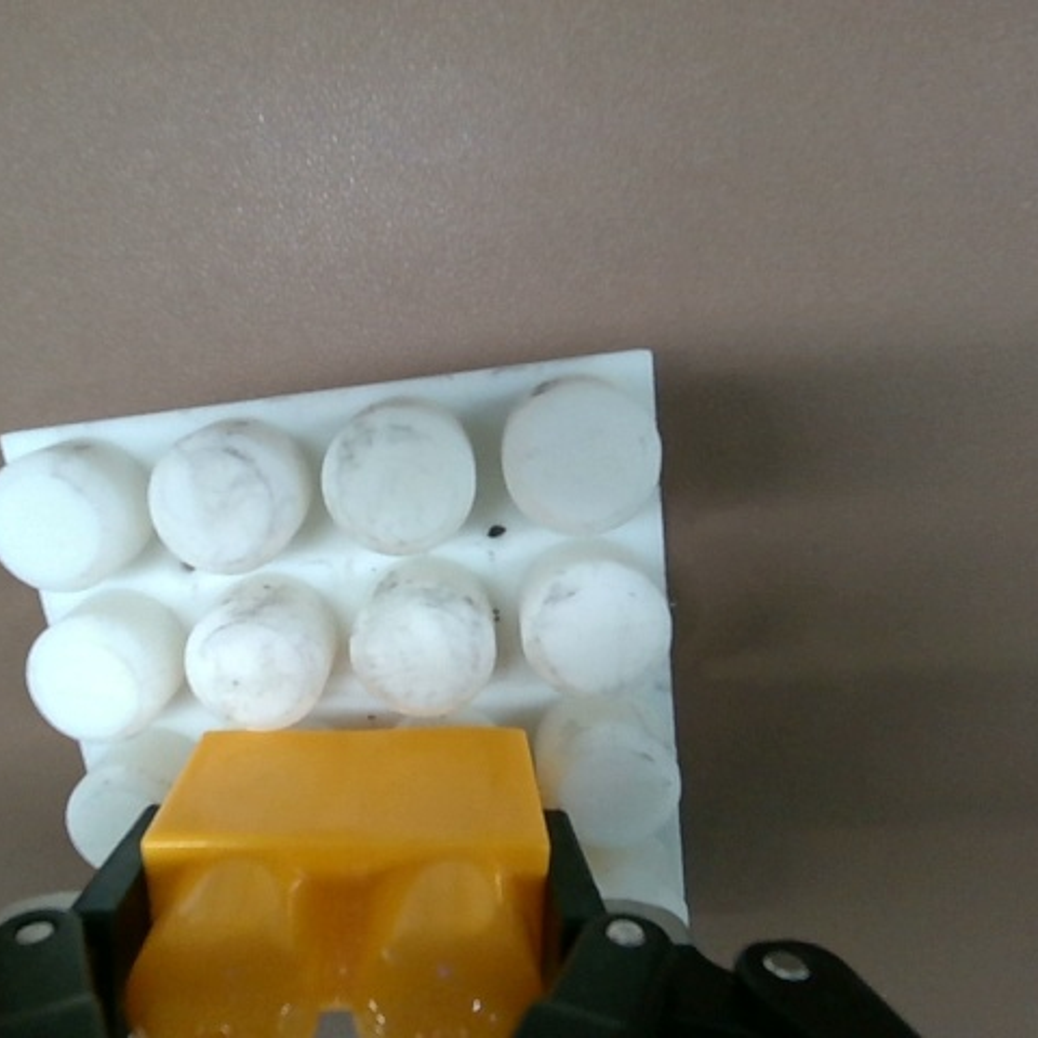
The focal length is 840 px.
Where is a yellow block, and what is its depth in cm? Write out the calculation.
Position in the image: (338, 870)
Endpoints: (150, 883), (543, 883)
Size in the image = 543 - 150 = 393 px
Physical size: about 6.0 cm
Depth = focal length * physical size / size in the image = 840 * 6.0 / 393 = 12.8 cm
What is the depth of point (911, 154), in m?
0.146
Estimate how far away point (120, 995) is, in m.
0.124
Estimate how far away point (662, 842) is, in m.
0.167
